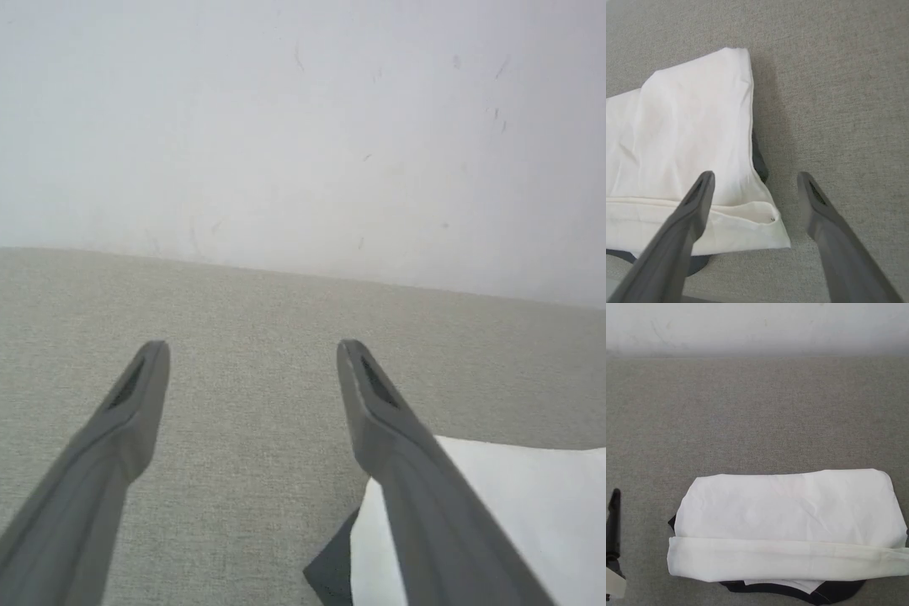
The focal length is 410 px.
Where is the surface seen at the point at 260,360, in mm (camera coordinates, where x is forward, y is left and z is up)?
(345, 36, -48)

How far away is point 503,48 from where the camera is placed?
1.732ft

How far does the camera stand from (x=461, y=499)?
0.064 m

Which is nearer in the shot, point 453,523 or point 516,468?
point 453,523

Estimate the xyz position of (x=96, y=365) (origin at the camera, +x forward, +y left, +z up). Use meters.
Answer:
(0.311, 0.160, -0.049)

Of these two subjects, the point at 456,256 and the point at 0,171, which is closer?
the point at 0,171

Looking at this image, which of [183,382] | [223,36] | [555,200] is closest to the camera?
[183,382]

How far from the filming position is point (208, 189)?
58.5 cm

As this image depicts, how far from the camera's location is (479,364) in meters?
0.396

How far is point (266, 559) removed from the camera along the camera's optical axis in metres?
0.222

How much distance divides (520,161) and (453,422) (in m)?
0.464

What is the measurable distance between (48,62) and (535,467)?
0.644 metres

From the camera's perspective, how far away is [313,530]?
238 mm

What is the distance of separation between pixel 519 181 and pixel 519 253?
13.0 cm

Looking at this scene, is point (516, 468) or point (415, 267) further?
point (415, 267)

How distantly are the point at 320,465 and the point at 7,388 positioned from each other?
22.6 centimetres

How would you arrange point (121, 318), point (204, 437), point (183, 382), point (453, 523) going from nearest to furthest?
point (453, 523)
point (204, 437)
point (183, 382)
point (121, 318)

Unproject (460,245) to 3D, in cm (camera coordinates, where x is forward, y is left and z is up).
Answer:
(69.0, -25.3, 9.1)

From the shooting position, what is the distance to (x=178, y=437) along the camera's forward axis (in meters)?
0.269

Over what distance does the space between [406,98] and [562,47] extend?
0.675 ft

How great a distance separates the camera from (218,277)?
0.463m

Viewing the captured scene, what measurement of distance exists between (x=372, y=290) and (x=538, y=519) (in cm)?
28.3

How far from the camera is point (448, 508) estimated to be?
0.064 meters
